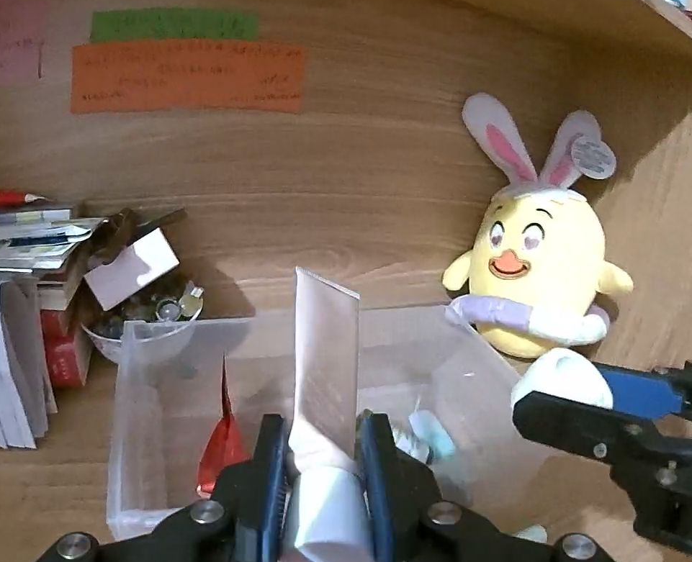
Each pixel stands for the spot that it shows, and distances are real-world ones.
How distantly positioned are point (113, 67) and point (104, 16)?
0.05 meters

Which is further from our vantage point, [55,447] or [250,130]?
[250,130]

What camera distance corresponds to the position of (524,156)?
43.5 cm

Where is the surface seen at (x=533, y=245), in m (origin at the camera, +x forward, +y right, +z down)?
(0.393, 0.177, -0.036)

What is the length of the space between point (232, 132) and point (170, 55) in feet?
0.30

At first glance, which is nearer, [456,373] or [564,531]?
[564,531]

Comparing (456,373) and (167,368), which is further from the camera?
(456,373)

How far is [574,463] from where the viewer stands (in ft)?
1.01

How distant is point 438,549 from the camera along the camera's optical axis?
0.07m

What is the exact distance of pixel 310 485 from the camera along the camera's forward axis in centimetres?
9.2

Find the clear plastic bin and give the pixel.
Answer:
(155, 421)

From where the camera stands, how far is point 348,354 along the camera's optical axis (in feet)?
0.42

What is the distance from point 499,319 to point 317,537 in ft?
1.13

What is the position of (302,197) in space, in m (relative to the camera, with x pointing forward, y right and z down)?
(0.422, -0.041, -0.081)

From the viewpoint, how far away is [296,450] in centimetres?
10.3

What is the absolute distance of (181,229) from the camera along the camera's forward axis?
1.279 ft

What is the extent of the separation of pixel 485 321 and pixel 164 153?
1.083ft

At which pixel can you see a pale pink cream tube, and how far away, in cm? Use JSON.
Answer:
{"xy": [325, 349], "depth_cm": 13.0}

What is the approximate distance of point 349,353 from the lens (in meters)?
0.13
